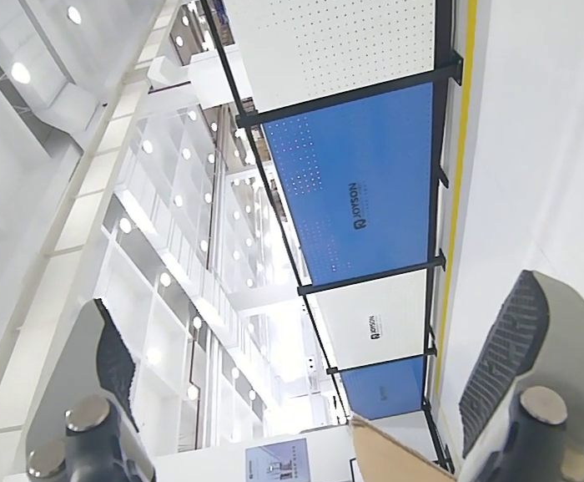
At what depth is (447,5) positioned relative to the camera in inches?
57.76

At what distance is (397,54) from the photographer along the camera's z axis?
5.240 ft

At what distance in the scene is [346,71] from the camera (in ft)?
5.40

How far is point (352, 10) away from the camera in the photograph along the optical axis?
1486 mm
